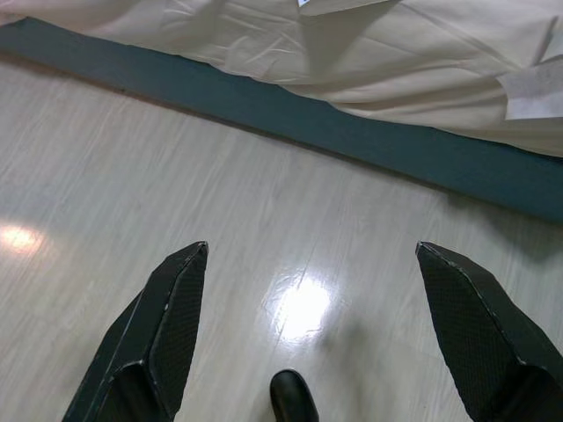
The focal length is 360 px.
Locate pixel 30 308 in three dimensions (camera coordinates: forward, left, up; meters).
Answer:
(0.757, 0.553, -0.229)

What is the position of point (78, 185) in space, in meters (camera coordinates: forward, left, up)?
(0.845, 0.498, 0.042)

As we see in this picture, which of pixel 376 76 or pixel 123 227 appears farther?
pixel 123 227

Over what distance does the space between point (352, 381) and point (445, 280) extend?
2.119 ft

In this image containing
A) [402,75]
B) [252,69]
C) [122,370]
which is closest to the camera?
[122,370]

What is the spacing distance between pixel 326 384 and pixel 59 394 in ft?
1.755

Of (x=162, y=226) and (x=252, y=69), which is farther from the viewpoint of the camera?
(x=162, y=226)

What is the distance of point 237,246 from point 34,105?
27.31 inches

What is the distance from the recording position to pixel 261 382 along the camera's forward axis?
663 mm

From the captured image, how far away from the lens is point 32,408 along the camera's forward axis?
0.693 m

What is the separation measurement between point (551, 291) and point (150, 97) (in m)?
0.971

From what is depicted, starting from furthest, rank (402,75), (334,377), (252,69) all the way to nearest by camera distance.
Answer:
(334,377) > (252,69) > (402,75)

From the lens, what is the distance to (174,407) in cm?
7.8

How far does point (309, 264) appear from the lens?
0.734m

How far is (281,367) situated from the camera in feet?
2.197

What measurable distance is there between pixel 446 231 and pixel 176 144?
0.650 m

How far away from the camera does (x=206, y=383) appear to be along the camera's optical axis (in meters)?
0.670

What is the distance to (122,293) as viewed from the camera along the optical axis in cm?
74.9

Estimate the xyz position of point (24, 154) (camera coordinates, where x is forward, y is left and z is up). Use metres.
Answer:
(0.888, 0.663, 0.124)

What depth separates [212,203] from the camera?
0.800 m

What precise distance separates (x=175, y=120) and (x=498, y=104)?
2.358ft

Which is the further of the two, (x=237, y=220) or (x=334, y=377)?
(x=237, y=220)

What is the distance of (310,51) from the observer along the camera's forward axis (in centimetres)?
46.3
